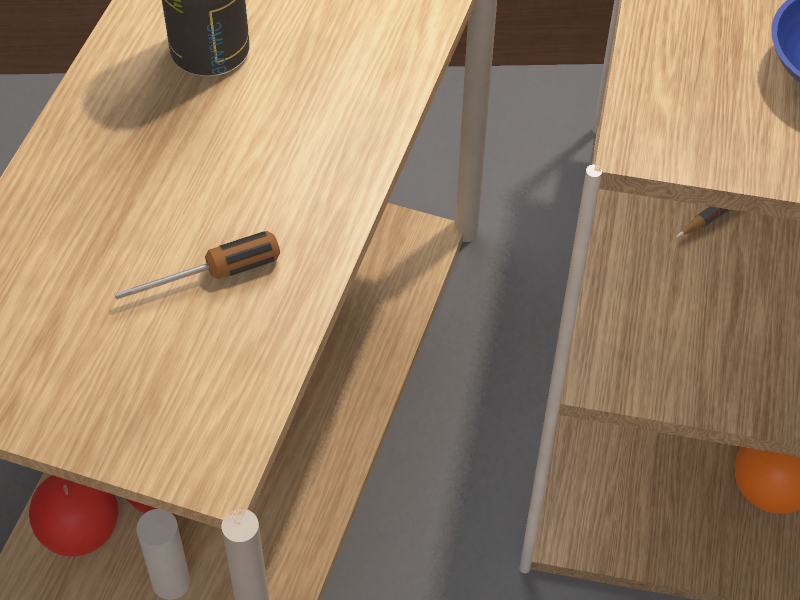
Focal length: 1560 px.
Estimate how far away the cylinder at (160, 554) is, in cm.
106.7
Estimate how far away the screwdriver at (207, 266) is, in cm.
91.2
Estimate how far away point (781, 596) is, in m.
1.133
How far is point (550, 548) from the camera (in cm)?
115.3
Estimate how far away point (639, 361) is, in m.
0.982
